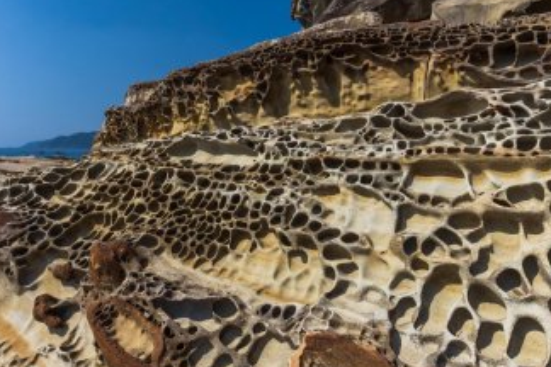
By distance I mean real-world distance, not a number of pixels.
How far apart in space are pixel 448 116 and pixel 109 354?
3.11 meters

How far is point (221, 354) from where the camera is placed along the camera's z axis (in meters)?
2.90

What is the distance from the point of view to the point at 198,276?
3.46m

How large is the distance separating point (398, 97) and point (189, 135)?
2198mm

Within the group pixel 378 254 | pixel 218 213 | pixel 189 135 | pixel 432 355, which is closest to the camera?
pixel 432 355

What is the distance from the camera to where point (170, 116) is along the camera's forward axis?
222 inches

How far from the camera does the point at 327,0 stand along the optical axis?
9766 millimetres

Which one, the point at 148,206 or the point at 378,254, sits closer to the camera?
the point at 378,254

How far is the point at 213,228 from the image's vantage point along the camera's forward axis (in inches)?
145

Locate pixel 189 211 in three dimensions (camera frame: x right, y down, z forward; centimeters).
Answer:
(-75, 21, 388)

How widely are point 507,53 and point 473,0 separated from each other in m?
1.72

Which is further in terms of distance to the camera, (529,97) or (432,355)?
(529,97)

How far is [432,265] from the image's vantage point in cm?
278

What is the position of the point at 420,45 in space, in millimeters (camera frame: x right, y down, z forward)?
(1407, -1351, 3935)

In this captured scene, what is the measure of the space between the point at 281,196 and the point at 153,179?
4.59 ft

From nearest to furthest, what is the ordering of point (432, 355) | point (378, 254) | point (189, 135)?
point (432, 355)
point (378, 254)
point (189, 135)

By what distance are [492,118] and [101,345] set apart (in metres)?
3.22

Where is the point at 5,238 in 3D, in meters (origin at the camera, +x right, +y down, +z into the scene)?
(-2.44, 0.46, 4.11)

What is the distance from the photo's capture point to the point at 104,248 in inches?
142

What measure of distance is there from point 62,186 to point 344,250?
125 inches

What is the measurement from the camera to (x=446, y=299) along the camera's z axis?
269 centimetres

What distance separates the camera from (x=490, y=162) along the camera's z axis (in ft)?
9.75

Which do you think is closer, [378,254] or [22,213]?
[378,254]
